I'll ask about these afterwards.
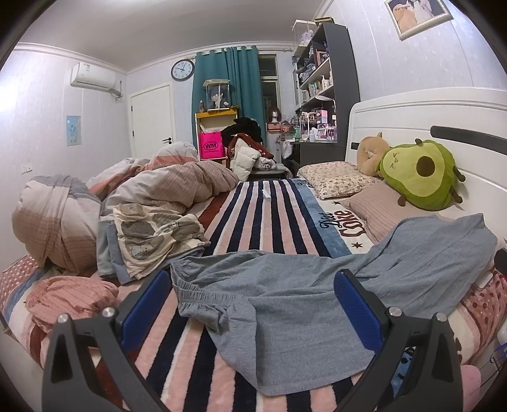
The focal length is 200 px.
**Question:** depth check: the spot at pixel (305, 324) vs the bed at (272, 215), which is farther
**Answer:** The bed at (272, 215).

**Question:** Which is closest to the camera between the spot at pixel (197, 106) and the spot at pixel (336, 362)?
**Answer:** The spot at pixel (336, 362).

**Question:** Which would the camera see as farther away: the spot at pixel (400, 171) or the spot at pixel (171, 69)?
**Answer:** The spot at pixel (171, 69).

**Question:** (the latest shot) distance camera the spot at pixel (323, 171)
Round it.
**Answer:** 125 centimeters.

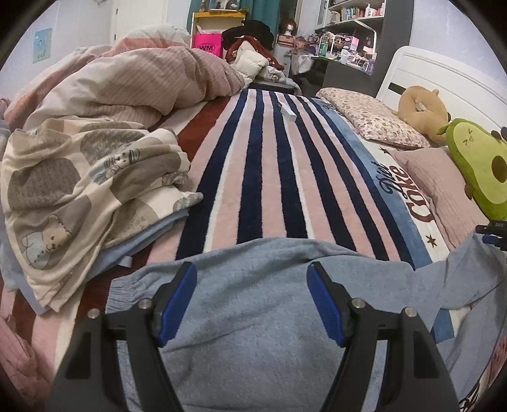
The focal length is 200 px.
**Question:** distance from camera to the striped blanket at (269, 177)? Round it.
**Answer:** 35 centimeters.

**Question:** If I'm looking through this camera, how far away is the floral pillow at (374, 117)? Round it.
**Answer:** 58 centimeters.

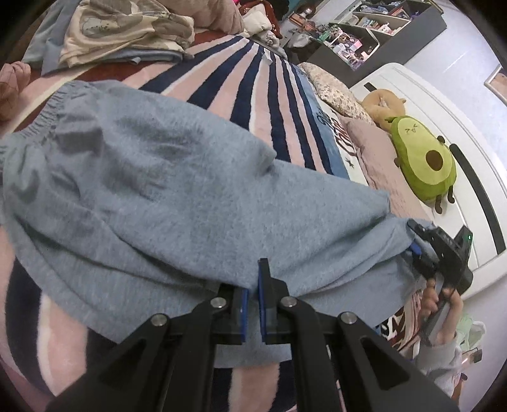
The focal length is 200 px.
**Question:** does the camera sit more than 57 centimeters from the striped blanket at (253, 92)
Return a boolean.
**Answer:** False

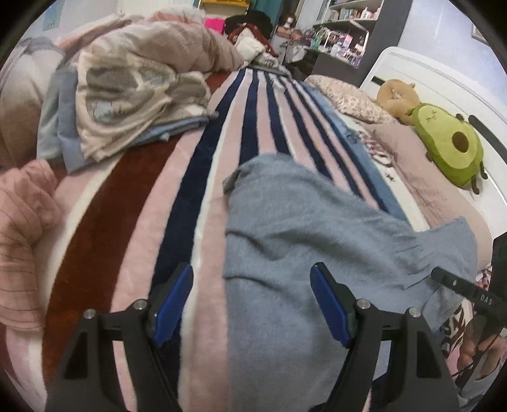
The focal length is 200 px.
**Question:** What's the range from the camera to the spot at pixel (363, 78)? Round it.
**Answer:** 103 centimeters.

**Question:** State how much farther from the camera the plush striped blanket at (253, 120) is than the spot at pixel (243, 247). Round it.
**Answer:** 27 centimeters.

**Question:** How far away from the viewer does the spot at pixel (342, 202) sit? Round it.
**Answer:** 18 centimeters.

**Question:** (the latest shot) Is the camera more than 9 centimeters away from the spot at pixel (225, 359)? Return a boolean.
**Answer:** True

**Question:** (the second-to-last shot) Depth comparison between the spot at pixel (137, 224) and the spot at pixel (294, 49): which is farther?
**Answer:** The spot at pixel (294, 49).

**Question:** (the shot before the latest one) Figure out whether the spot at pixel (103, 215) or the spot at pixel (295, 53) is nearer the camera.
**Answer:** The spot at pixel (103, 215).

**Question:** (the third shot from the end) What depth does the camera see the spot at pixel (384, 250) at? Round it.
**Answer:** 26 centimeters.

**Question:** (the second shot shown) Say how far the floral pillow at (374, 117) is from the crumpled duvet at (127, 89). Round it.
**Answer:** 82 centimeters.

